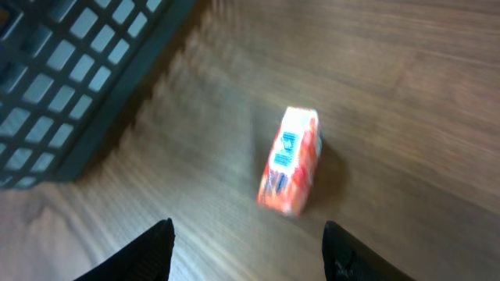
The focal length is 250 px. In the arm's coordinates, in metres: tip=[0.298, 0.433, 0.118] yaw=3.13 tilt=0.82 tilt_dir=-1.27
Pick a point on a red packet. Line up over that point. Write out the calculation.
Red packet: at (295, 151)
Where the gripper would land: (296, 231)
Gap right in the picture ≈ 0.010 m
Gap up in the picture ≈ 0.052 m
Picture right, in the arm's axes = (cos(yaw), sin(yaw)) = (cos(3.13), sin(3.13)) = (-1.000, 0.012)
Picture up, in the arm's axes = (-sin(yaw), cos(yaw)) = (-0.012, -1.000)
Move = gap right · picture right + gap up · picture up = 0.010 · (-1.000, 0.012) + 0.052 · (-0.012, -1.000) = (-0.011, -0.052) m
Target = tip + move = (0.298, 0.433) + (-0.011, -0.052) = (0.287, 0.381) m
Length of the move = √((-0.011)² + (-0.052)²) = 0.053 m
Lined up before the move (within 0.02 m)? 0.053 ≥ 0.02, so no
